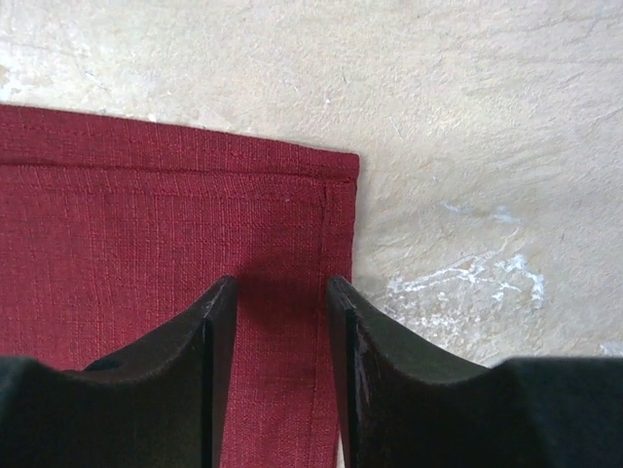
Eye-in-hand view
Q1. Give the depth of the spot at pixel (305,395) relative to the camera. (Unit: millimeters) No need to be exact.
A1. Somewhere near 167 mm.

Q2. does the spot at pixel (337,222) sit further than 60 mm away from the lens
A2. yes

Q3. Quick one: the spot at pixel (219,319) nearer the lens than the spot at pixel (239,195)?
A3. yes

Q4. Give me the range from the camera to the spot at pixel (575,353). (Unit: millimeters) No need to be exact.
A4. Close to 158 mm.

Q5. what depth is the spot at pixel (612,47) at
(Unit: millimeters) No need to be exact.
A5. Around 137 mm.

